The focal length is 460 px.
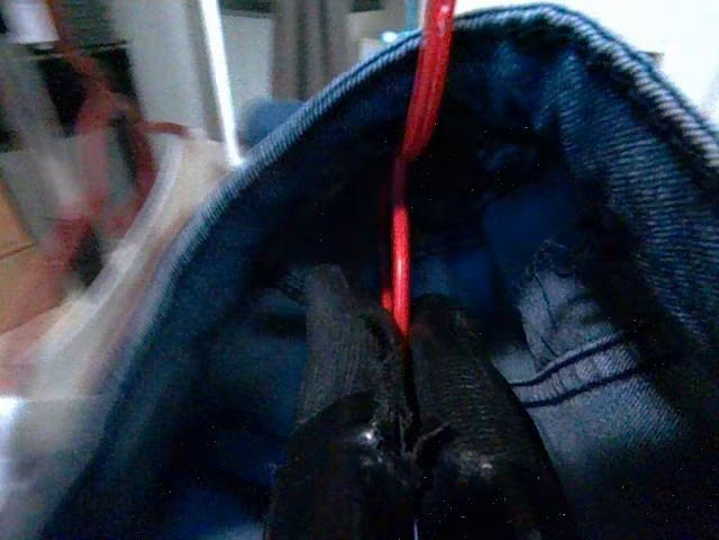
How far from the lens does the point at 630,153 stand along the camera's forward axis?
0.07 meters

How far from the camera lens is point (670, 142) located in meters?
0.06

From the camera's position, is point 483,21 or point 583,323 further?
point 583,323

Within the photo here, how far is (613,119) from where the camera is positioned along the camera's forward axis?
66 millimetres

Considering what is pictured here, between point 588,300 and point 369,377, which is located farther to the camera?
point 588,300

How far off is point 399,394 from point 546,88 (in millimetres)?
54

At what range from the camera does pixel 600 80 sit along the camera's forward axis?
2.55 inches

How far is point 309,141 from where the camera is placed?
3.13 inches

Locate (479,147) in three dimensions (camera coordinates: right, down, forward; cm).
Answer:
(2.5, -2.5, 9.6)

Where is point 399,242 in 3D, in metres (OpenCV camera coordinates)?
(0.008, -0.004, 0.091)

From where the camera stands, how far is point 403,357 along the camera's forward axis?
0.232ft

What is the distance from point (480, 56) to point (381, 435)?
0.06 metres

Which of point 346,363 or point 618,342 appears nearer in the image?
point 346,363

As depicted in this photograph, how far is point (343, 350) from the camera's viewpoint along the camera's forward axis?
0.222ft

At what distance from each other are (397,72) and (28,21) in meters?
1.11

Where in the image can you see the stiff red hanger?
(412, 156)

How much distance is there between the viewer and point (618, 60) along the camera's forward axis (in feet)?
0.20

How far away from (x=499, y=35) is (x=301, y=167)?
40 millimetres
